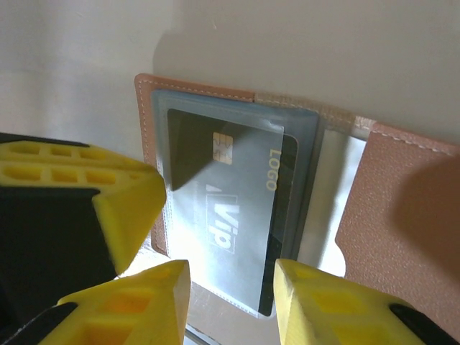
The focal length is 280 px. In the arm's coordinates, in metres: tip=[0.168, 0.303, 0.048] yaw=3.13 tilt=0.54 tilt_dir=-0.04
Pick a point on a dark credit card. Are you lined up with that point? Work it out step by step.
Dark credit card: at (230, 187)
Where the gripper would land: (260, 239)
Error right in the image ≈ -0.013 m
Error up in the image ≈ 0.019 m
Image right, in the arm's axes = (cos(yaw), sin(yaw)) = (cos(3.13), sin(3.13)) = (-1.000, 0.012)
Image up, in the arm's axes = (-sin(yaw), cos(yaw)) = (-0.012, -1.000)
Move = error right × image right + error up × image up = -0.013 × (-1.000, 0.012) + 0.019 × (-0.012, -1.000) = (0.013, -0.019) m
Target = tip + move = (0.168, 0.303) + (0.013, -0.019) = (0.181, 0.284) m
Length of the move = √(0.013² + (-0.019)²) = 0.023 m
Lined up (within 0.02 m)? 0.023 ≥ 0.02, so no
